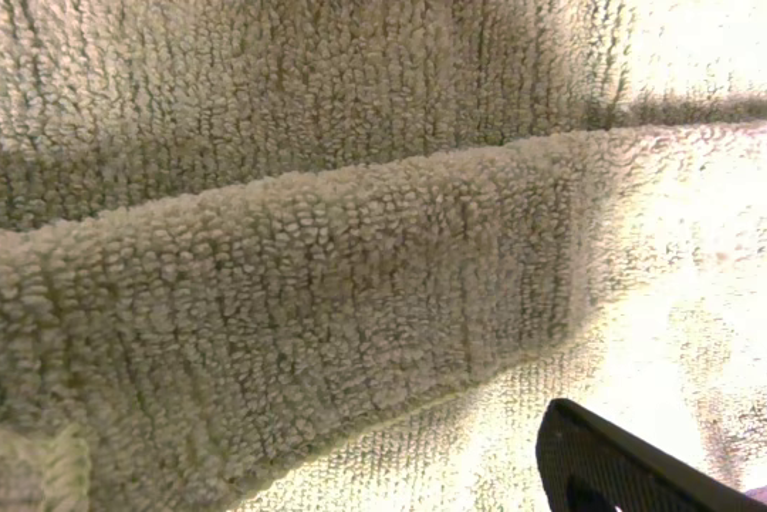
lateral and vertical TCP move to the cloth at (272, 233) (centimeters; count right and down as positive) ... -1, -4
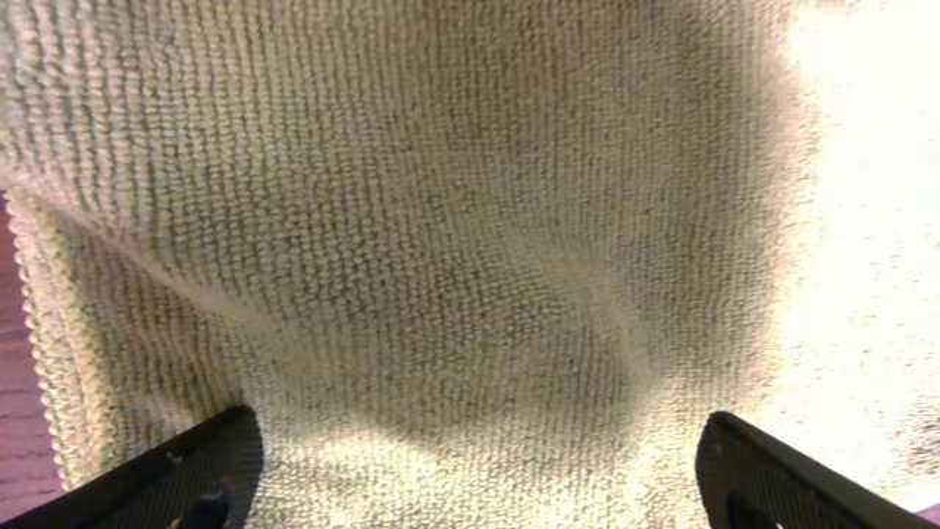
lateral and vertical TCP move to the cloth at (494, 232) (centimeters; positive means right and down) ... +1, -4
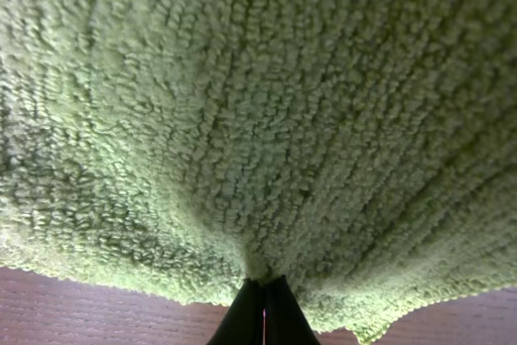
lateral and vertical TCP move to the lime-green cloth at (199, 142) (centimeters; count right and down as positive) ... -1, -5
